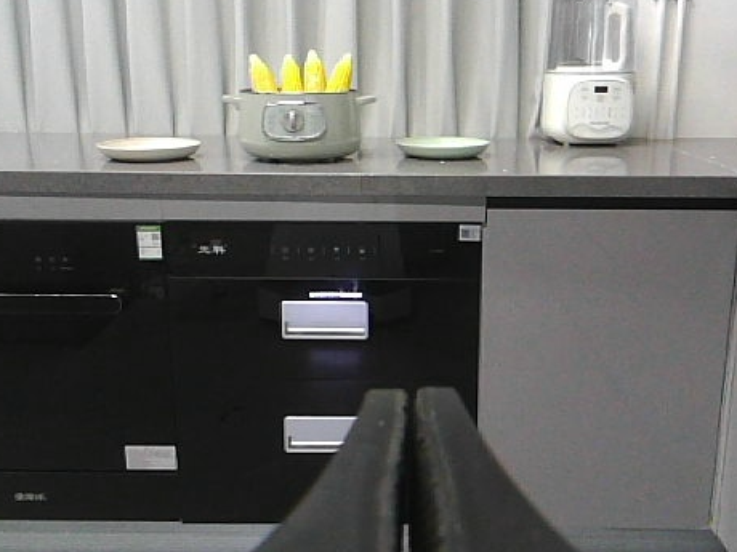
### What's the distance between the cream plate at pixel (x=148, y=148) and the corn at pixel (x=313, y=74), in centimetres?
approx. 36.8 cm

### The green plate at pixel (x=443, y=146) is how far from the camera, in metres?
approx. 1.619 m

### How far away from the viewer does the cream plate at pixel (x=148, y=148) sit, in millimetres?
approx. 1579 mm

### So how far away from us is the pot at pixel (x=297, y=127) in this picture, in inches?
approx. 58.8 in

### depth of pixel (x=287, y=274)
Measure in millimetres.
approx. 1493 mm

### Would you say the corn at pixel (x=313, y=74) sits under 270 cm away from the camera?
yes

